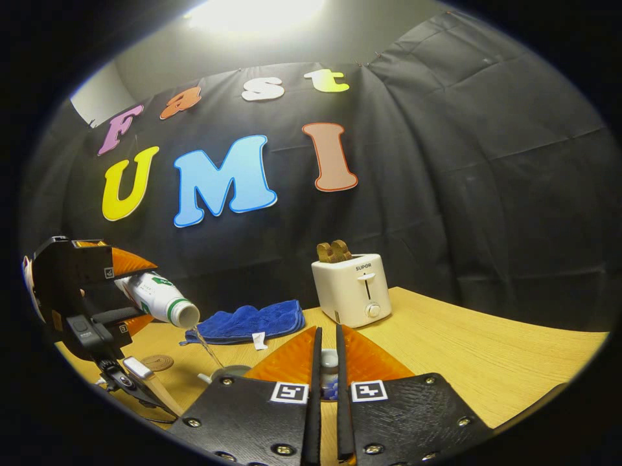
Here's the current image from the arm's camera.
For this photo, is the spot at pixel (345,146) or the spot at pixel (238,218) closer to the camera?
spot at pixel (238,218)
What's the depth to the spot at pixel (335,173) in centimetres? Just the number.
75.0
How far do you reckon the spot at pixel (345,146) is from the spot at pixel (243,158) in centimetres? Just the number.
40.7
